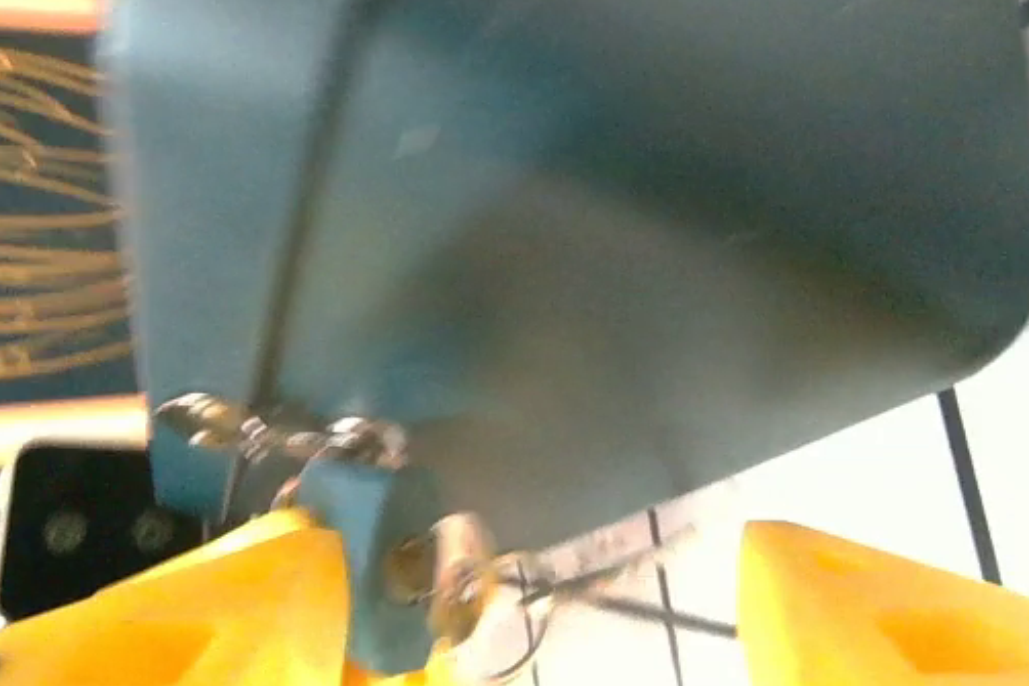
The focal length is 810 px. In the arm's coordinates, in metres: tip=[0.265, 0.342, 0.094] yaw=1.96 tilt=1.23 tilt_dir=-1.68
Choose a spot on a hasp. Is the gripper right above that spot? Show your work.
Hasp: pixel (355, 439)
Spot straight below the gripper: (1016, 487)
Gap right in the image ~ -0.022 m
Gap up in the image ~ 0.012 m
Image right, in the arm's axes = (cos(yaw), sin(yaw)) = (cos(1.96), sin(1.96)) = (-0.379, 0.925)
Image up, in the arm's axes = (-sin(yaw), cos(yaw)) = (-0.925, -0.379)
Move = gap right * image right + gap up * image up = -0.022 * (-0.379, 0.925) + 0.012 * (-0.925, -0.379) = (-0.003, -0.025) m
Target = tip + move = (0.265, 0.342) + (-0.003, -0.025) = (0.262, 0.317) m
Distance to move = sqrt((-0.003)**2 + (-0.025)**2) = 0.025 m
Lined up (within 0.02 m)? 0.025 >= 0.02, so no
